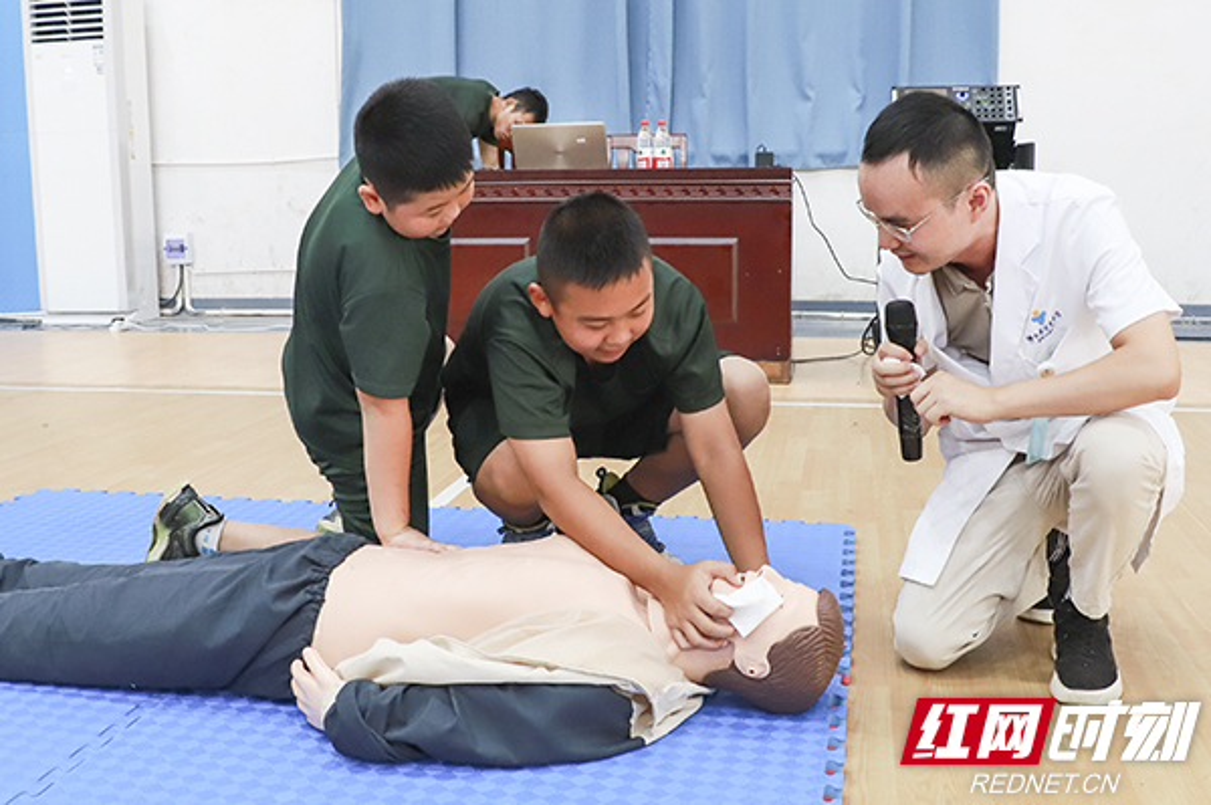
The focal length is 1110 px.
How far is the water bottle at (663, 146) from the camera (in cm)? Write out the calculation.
Endpoints: (663, 119), (663, 168)
Actual size ≈ 17.7 cm
Apparent size = 168 - 119 = 49 px
Distance = focal length * actual size / apparent size = 1110 * 17.7 / 49 = 401.0 cm
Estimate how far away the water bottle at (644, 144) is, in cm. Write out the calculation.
Endpoints: (644, 119), (644, 168)
Actual size ≈ 18.0 cm
Apparent size = 168 - 119 = 49 px
Distance = focal length * actual size / apparent size = 1110 * 18.0 / 49 = 407.8 cm
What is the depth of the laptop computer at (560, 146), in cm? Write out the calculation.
Endpoints: (511, 145), (608, 143)
Actual size ≈ 33.7 cm
Apparent size = sqrt((608 - 511)^2 + (145 - 143)^2) = 97 px
Distance = focal length * actual size / apparent size = 1110 * 33.7 / 97 = 385.6 cm
